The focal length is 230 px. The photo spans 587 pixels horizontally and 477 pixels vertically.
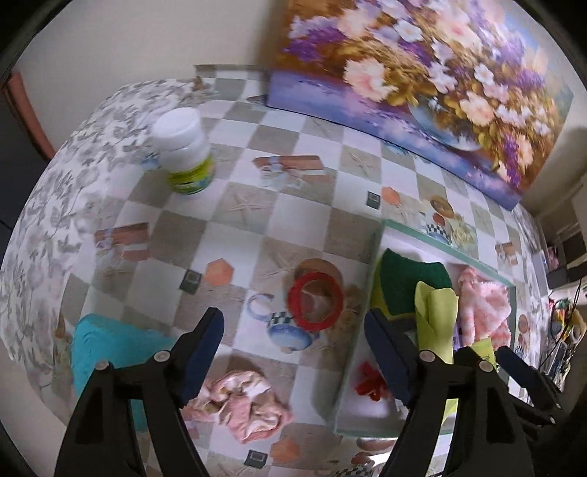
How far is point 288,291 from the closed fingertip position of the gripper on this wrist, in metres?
0.098

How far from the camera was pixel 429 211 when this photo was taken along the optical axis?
29.3 centimetres

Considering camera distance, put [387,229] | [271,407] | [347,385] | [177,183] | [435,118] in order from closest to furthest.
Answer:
[271,407] → [347,385] → [177,183] → [387,229] → [435,118]

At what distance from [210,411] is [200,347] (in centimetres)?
13.2

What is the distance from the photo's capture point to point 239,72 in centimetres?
32.1

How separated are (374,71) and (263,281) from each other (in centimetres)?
34.9

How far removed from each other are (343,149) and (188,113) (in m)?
0.230

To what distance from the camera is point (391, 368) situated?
0.078 metres

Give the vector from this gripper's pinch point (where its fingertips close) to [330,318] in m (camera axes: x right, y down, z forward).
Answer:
(0.037, 0.029, 0.078)

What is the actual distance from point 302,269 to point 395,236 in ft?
0.406

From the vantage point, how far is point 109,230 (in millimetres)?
222

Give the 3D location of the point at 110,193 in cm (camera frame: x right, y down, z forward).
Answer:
(-26.5, -8.5, 24.1)

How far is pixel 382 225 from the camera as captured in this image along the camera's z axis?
23.7 cm

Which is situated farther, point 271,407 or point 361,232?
point 361,232

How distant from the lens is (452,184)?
0.330 m

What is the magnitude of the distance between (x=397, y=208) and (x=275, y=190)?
0.168 meters

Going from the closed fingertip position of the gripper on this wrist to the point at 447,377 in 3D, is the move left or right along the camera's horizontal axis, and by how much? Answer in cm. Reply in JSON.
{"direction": "right", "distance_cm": 5.5}

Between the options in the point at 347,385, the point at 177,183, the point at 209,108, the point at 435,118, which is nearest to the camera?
the point at 347,385

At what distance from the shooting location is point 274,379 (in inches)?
7.64

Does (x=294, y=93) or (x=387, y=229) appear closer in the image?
(x=387, y=229)

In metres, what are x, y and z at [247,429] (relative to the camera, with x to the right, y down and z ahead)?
(-0.040, 0.157, 0.151)

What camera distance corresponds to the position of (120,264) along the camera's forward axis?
0.211m

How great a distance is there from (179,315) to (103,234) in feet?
0.531

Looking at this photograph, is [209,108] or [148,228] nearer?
[148,228]

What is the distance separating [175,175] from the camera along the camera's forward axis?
8.05 inches

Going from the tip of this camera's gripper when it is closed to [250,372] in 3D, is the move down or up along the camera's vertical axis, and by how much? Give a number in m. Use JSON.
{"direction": "down", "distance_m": 0.074}

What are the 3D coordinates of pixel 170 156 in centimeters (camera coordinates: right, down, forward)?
(-11.9, -9.3, 18.2)
